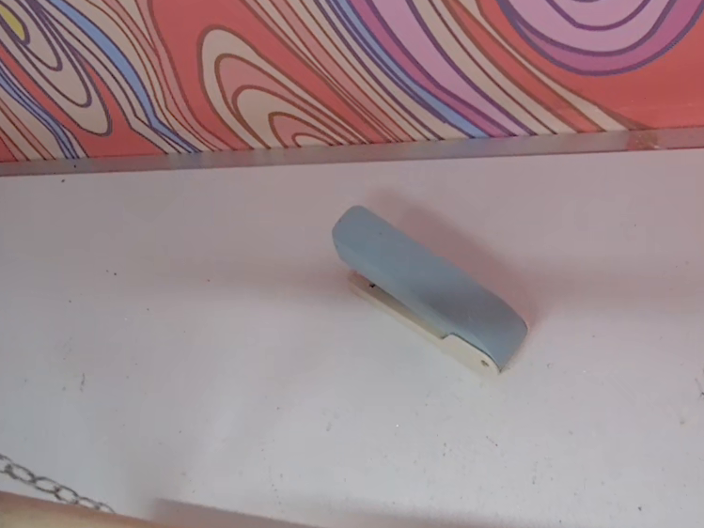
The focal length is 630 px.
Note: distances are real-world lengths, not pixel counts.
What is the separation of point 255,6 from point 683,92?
342 mm

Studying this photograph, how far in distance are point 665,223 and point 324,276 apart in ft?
0.888

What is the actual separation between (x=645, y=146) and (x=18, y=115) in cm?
60.6

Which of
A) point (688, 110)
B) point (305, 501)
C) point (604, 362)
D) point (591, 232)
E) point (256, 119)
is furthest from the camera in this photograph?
point (256, 119)

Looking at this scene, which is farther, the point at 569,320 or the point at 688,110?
the point at 688,110

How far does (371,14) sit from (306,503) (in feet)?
1.135

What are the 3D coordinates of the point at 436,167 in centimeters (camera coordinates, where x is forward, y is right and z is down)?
(55.5, 7.6, -7.4)

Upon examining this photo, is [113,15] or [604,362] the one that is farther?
[113,15]

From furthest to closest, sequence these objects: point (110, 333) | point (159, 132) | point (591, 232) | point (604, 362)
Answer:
1. point (159, 132)
2. point (110, 333)
3. point (591, 232)
4. point (604, 362)

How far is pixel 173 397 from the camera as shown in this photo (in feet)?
1.716

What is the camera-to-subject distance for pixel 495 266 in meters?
0.482

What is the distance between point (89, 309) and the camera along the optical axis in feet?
1.988

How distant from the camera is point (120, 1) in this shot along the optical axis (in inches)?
22.67

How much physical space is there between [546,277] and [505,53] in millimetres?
170

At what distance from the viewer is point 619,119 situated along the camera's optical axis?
522 millimetres

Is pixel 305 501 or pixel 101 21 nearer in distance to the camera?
pixel 305 501

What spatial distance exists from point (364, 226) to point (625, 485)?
0.242 m

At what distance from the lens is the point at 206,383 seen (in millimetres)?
519

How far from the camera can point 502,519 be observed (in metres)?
0.380

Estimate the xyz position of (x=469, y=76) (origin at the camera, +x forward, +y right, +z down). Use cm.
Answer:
(53.6, 10.0, -14.0)

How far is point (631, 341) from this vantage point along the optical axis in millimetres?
411

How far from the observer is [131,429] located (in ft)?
1.708

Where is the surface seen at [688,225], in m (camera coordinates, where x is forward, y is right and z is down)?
(0.441, 0.248, -0.028)
